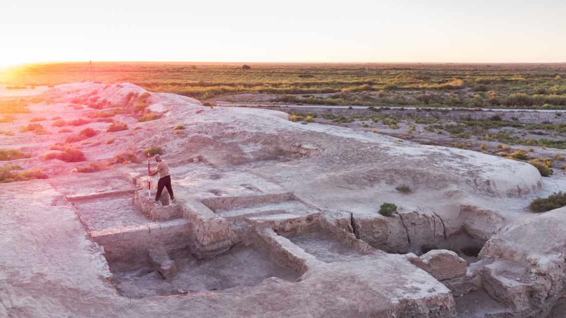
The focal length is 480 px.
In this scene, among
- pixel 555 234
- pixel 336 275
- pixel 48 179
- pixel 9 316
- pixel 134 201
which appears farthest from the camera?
pixel 48 179

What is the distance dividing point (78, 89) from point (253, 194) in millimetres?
39383

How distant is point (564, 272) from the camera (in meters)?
9.77

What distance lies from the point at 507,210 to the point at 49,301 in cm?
1062

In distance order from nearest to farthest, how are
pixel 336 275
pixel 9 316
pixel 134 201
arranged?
pixel 9 316, pixel 336 275, pixel 134 201

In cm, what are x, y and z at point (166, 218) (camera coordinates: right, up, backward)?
(-277, -141, -1145)

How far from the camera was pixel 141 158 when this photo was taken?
18.9 meters

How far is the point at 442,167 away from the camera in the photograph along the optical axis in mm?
14625

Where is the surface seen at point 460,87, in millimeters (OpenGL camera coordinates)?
(21855, 8839, -59031)

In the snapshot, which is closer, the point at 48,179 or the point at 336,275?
the point at 336,275

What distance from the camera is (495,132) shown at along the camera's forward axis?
29.4 m

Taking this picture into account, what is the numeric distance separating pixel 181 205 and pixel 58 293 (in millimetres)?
4457

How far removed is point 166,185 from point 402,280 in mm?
6015

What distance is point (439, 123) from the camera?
32.0 metres

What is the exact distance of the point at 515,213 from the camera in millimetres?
12188

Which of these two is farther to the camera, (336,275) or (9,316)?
(336,275)

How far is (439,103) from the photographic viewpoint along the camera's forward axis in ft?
145

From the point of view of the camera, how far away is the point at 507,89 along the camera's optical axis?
188 feet

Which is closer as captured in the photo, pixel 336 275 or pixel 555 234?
pixel 336 275

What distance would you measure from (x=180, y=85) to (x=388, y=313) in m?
60.3

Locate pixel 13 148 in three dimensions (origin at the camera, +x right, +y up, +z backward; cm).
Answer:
(-1278, 52, -2277)

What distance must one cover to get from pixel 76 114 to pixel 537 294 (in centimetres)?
3109

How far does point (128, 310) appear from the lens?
7.08m
